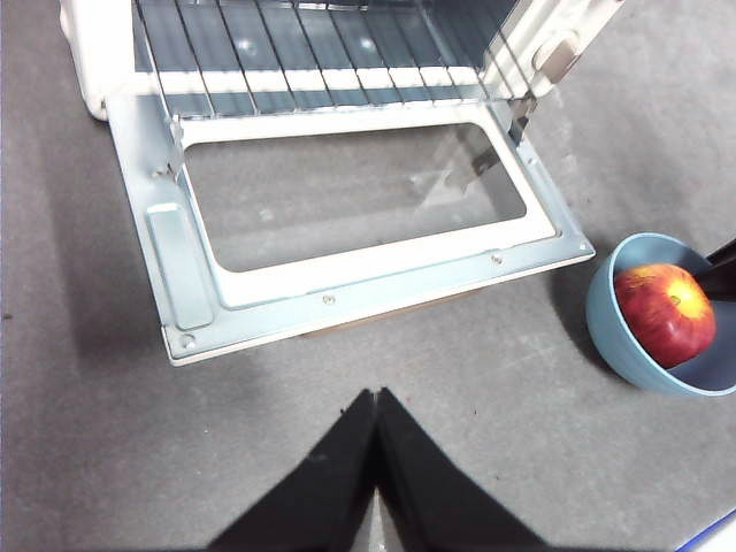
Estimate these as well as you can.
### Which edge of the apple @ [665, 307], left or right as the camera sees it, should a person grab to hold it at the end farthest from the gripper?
right

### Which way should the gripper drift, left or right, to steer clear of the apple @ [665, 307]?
left

